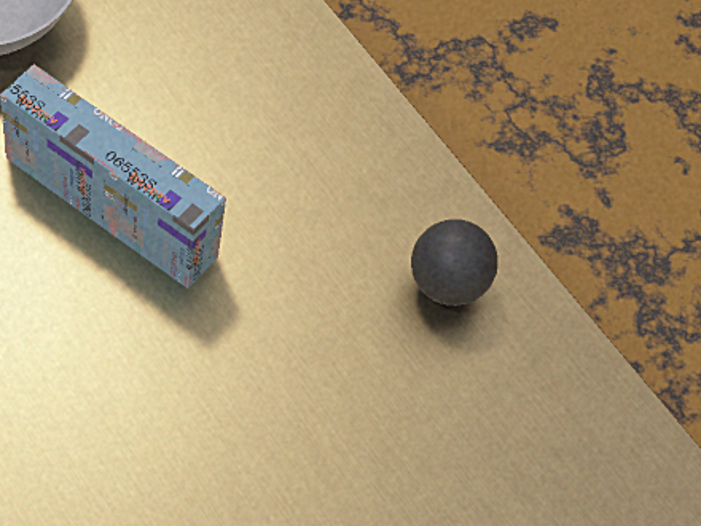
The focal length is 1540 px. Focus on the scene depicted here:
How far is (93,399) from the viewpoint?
44.31 inches

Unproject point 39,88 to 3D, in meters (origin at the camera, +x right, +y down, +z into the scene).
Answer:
(-0.236, -0.133, 1.159)

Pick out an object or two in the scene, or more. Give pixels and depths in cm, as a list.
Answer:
- ball (454, 262): 116.0 cm
- box (112, 176): 113.3 cm

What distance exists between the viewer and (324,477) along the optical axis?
1120 mm

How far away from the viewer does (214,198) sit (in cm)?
113.0

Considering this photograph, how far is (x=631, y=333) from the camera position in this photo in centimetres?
206.1

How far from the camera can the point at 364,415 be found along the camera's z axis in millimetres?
1151

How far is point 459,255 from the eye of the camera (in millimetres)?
1161

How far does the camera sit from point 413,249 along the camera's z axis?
1.191 m

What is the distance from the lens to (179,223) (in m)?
1.121
